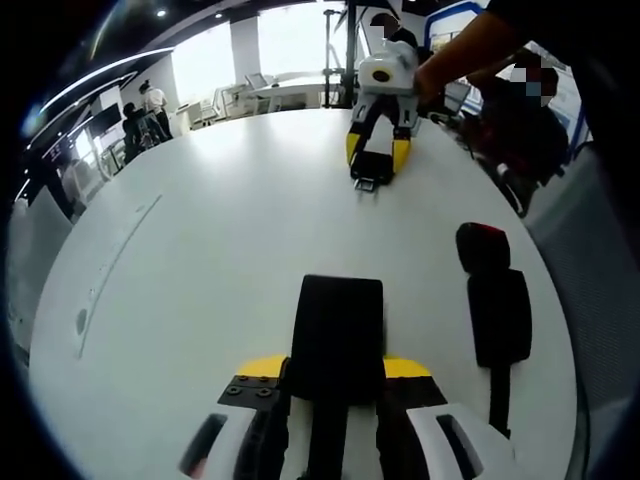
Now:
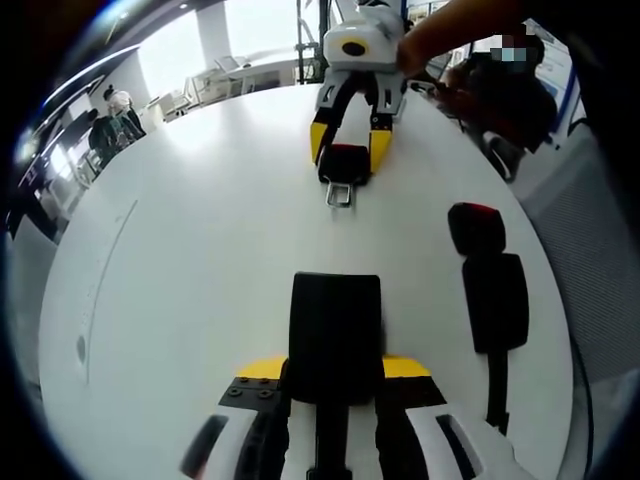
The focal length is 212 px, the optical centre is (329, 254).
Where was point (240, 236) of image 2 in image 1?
[257, 237]
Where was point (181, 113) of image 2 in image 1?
[208, 124]
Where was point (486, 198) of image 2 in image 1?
[493, 220]
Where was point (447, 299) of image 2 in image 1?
[451, 311]
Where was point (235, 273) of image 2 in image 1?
[248, 269]
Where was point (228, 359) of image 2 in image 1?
[229, 348]
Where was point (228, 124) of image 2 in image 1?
[255, 137]
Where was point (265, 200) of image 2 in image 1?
[284, 208]
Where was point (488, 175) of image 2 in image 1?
[498, 201]
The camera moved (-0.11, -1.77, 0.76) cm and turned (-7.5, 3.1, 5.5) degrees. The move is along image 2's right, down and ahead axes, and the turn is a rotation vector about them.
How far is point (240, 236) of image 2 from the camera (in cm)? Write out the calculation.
In image 1: (257, 237)
Lens distortion: small
Without the rotation = (257, 237) rotated by (7.5, -3.1, -5.5) degrees = (240, 216)
Parallax in y = 216 - 236 = -20 px
Pixels from centre = 216 - 254 = -38 px
Depth = (focal length * move down - pixels from centre * move ahead) / parallax = (212 * (-1.77) - (-38) * 0.76) / (-20) = (-375.24 - (-28.88)) / (-20) = -346.36 / (-20) = 17.3 cm
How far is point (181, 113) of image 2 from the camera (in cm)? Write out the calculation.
In image 1: (208, 124)
Lens distortion: too large to triangulate
Depth by eye ≈ 229.4 cm
